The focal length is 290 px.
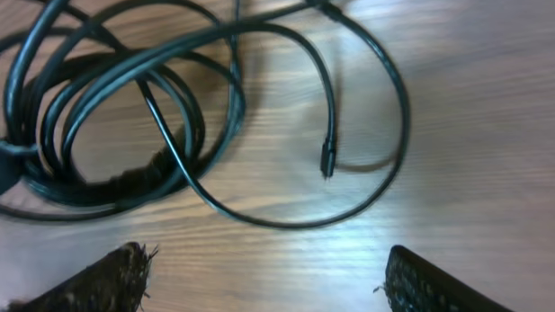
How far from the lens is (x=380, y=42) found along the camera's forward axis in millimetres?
176

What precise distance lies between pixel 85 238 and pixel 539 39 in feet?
1.496

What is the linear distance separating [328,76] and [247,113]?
67mm

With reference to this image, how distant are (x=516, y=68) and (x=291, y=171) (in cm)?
15.0

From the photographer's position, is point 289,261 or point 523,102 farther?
point 289,261

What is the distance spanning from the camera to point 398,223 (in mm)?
216

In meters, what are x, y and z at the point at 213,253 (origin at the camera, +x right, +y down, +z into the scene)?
(-0.064, 0.097, 0.291)

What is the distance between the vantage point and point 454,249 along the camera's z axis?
0.210 m

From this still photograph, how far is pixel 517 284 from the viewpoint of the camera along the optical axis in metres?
0.205

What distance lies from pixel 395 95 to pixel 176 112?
16.9 centimetres

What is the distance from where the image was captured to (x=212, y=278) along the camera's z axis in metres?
0.307

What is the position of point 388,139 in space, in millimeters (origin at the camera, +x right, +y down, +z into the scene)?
(74, -11, 196)

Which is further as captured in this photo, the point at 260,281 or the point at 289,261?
the point at 260,281

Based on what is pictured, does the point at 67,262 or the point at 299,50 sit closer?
the point at 299,50

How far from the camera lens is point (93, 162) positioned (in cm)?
29.8

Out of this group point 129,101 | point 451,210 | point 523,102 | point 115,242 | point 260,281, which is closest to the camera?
point 523,102

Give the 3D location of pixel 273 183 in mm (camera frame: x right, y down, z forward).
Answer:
(-3, 23, 238)

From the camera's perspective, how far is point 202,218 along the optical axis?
0.278m

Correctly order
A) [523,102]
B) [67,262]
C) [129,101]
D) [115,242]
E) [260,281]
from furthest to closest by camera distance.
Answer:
1. [67,262]
2. [115,242]
3. [260,281]
4. [129,101]
5. [523,102]

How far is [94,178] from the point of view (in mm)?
308

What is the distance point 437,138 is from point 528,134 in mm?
46

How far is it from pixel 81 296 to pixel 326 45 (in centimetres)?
17.6

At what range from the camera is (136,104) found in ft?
0.829
